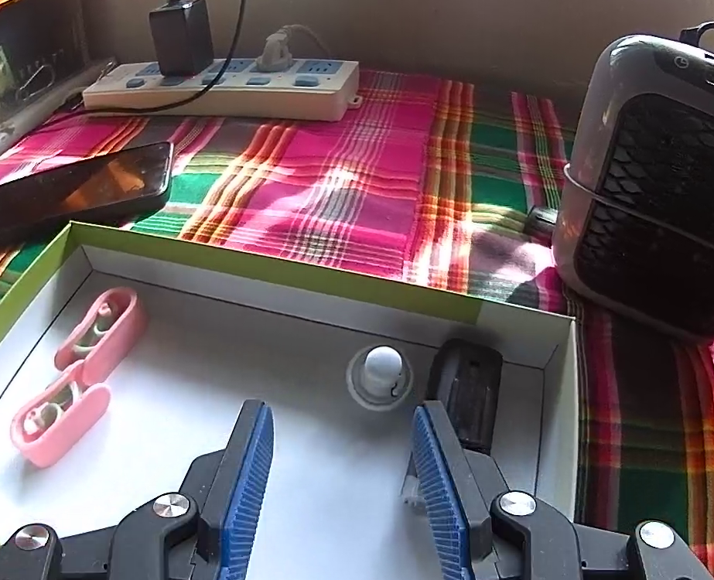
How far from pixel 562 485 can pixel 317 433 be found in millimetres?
92

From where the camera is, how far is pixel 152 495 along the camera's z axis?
0.156 metres

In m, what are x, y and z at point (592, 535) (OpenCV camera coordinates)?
(0.044, 0.045, 0.072)

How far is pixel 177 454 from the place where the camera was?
16.8 cm

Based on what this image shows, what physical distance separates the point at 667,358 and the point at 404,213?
16.6cm

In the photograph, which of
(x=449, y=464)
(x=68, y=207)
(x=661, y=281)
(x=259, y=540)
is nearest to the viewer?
(x=449, y=464)

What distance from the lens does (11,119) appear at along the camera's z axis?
1.338ft

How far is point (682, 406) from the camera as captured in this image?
0.182m

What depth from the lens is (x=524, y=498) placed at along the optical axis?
8.0 centimetres

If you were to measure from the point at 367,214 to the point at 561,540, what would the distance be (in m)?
0.221

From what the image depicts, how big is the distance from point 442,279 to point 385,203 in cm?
6.8

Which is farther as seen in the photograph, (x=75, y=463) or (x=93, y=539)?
(x=75, y=463)

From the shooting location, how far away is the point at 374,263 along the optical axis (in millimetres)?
241

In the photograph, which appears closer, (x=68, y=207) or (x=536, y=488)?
(x=536, y=488)

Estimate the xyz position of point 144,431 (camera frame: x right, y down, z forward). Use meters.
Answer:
(-0.086, 0.057, 0.174)

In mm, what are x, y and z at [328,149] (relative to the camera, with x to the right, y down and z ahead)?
(-19, -96, 317)

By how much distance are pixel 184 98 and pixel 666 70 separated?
0.351m

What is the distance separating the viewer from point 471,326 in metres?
0.186

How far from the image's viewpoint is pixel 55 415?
0.546 feet

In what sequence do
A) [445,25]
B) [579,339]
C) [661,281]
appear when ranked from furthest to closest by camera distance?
[445,25], [579,339], [661,281]

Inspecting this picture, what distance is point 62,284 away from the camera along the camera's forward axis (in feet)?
0.696

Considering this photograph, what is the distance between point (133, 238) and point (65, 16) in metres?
0.465

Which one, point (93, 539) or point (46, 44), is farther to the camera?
point (46, 44)
